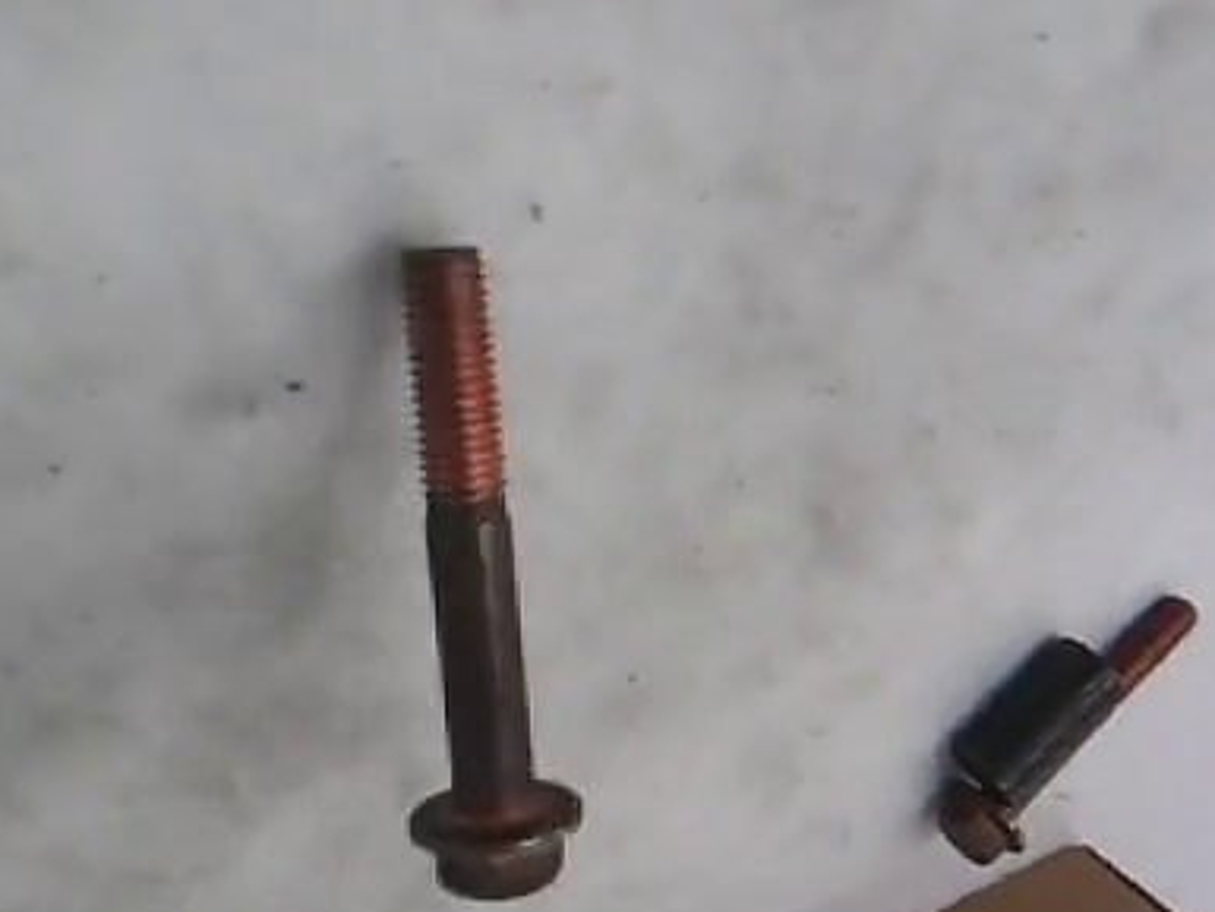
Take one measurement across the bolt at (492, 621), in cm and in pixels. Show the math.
True size ~ 6.4 cm
Edge pixels: (489, 328), (496, 896)
Size in the image = sqrt((496 - 489)**2 + (896 - 328)**2) = 568 px
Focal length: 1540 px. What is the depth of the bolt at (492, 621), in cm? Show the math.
Depth = focal length * true size / size in the image = 1540 * 6.4 / 568 = 17.4 cm
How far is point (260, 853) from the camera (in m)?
0.212
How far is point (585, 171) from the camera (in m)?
0.184
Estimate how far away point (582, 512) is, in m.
0.214
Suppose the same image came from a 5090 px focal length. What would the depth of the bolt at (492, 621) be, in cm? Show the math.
Depth = focal length * true size / size in the image = 5090 * 6.4 / 568 = 57.4 cm
